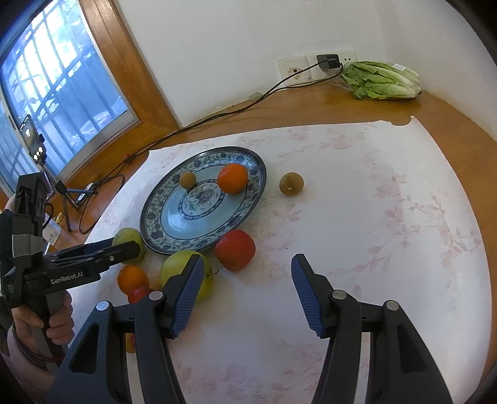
1. which direction does the small brown fruit at (290, 183) need to be dragged to reach the green apple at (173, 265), right or left? Answer in JSON.
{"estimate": "left"}
2. Is a finger opening of 2 cm wide enough for the red fruit at (235, 249)? Answer in JSON.
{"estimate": false}
3. I'm curious, is the small brown fruit at (290, 183) narrower than 1 cm? Answer in JSON.
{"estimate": false}
